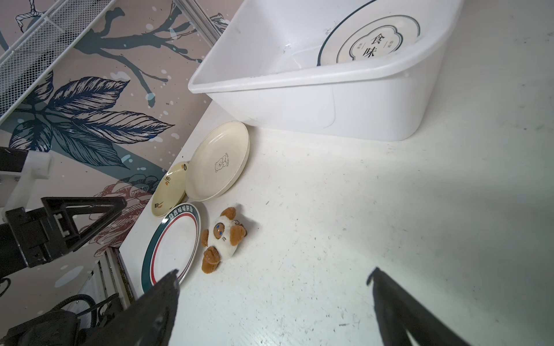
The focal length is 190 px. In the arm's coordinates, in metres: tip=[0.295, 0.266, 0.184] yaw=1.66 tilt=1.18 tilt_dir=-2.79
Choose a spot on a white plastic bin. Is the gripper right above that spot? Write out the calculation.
White plastic bin: pixel (335, 97)
Going straight down, the gripper lands at: (358, 302)
Gap right in the picture ≈ 0.045 m (measured parallel to the ground, though from here the point appears left of the landing spot)
Gap up in the picture ≈ 0.179 m
Picture right, in the arm's axes = (cos(yaw), sin(yaw)) = (cos(1.66), sin(1.66)) = (-0.089, 0.996)
Picture up, in the arm's axes = (-sin(yaw), cos(yaw)) = (-0.996, -0.089)
Move = gap right * picture right + gap up * picture up = 0.045 * (-0.089, 0.996) + 0.179 * (-0.996, -0.089) = (-0.182, 0.029) m
Target = tip + move = (0.295, 0.266) + (-0.182, 0.029) = (0.113, 0.295) m
Length of the move = sqrt((-0.182)^2 + 0.029^2) = 0.184 m
Lined up (within 0.02 m)? 0.184 >= 0.02, so no
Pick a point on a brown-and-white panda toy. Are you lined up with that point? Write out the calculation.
Brown-and-white panda toy: pixel (222, 237)
Going straight down, the gripper lands at: (358, 302)
Gap right in the picture ≈ -0.180 m
Gap up in the picture ≈ 0.089 m
Picture right, in the arm's axes = (cos(yaw), sin(yaw)) = (cos(1.66), sin(1.66)) = (-0.089, 0.996)
Picture up, in the arm's axes = (-sin(yaw), cos(yaw)) = (-0.996, -0.089)
Move = gap right * picture right + gap up * picture up = -0.180 * (-0.089, 0.996) + 0.089 * (-0.996, -0.089) = (-0.073, -0.187) m
Target = tip + move = (0.295, 0.266) + (-0.073, -0.187) = (0.222, 0.079) m
Length of the move = sqrt((-0.073)^2 + (-0.187)^2) = 0.201 m
Lined up (within 0.02 m)? 0.201 >= 0.02, so no
